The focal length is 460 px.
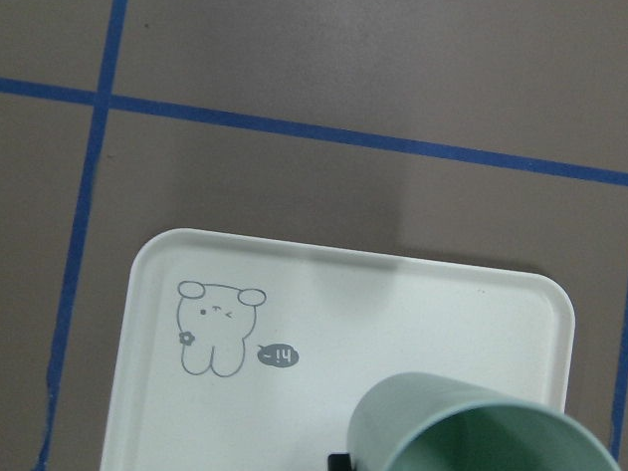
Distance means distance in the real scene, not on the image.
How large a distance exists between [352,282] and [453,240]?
81 millimetres

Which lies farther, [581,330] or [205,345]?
[581,330]

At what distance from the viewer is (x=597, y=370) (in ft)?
1.12

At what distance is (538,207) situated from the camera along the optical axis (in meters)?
0.34

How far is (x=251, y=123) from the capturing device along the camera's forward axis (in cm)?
32.7

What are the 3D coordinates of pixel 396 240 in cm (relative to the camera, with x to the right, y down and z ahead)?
(6.0, 0.4, 33.4)

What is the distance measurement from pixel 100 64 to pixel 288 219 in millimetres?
171

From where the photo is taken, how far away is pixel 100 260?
1.046ft

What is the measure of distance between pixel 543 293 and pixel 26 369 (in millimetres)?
368

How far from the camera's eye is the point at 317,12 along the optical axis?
33.3cm

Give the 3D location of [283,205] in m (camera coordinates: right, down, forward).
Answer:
(-0.022, -0.021, 0.328)

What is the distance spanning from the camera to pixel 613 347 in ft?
1.12

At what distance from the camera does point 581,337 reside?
341mm

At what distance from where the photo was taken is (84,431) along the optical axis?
0.32 metres

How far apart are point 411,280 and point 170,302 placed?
0.17 metres

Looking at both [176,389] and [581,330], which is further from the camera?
[581,330]

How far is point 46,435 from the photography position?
0.31 meters

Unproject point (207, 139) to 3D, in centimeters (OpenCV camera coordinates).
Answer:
(-7.6, -6.8, 32.6)

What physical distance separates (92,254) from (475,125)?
290 mm

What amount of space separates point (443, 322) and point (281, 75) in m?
0.21
